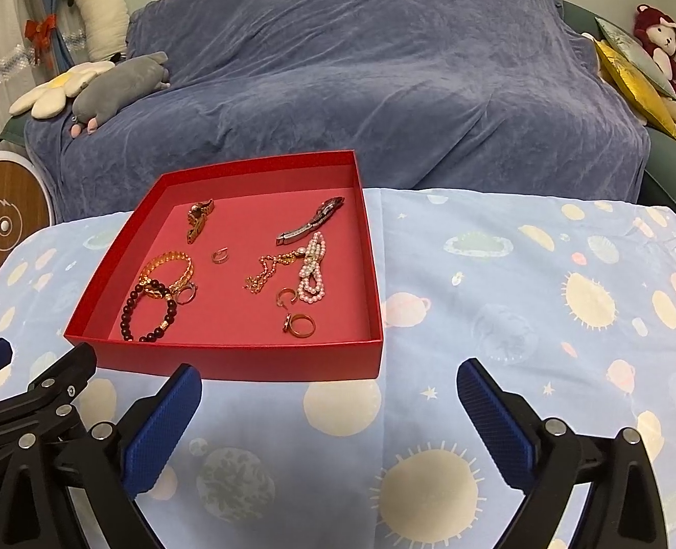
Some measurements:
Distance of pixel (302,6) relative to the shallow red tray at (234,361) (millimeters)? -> roughly 1208 mm
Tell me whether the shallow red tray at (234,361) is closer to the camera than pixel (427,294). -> yes
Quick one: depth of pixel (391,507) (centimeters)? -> About 14.3 cm.
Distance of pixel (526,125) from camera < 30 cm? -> no
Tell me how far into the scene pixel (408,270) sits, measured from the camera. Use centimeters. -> Approximately 26.5 cm.
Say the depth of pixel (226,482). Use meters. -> Its depth is about 0.155 m.
